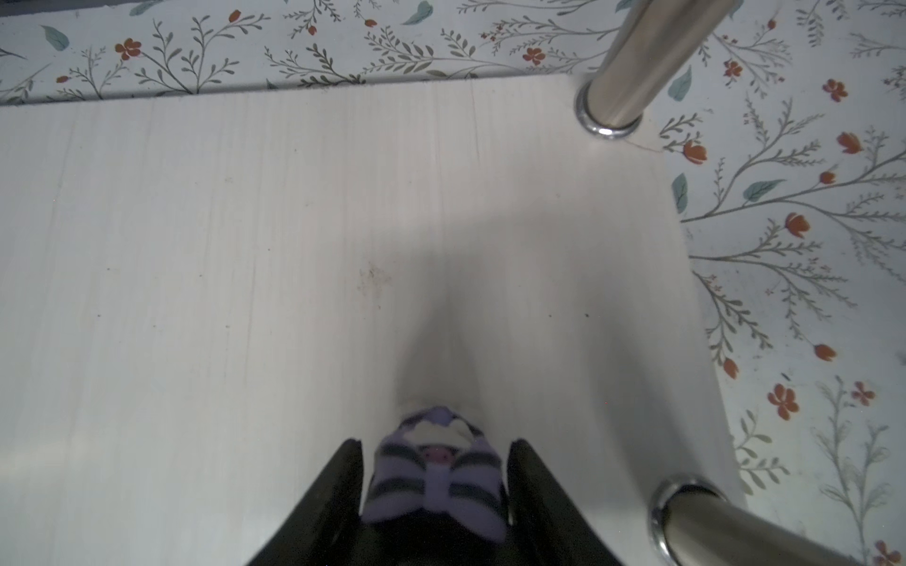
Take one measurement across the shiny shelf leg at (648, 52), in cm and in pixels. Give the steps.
Actual span ≈ 2.5 cm
Endpoints: (620, 28), (674, 74)
Span in the image = √((674 - 620)² + (74 - 28)²) = 71 px
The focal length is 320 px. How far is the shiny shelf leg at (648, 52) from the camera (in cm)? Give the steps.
Depth = focal length · actual span / span in the image = 320 · 2.5 / 71 = 11.3 cm
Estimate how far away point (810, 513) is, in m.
0.168
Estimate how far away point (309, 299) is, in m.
0.128
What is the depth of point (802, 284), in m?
0.194
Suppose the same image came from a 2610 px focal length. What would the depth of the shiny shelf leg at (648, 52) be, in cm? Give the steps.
Depth = focal length · actual span / span in the image = 2610 · 2.5 / 71 = 91.9 cm
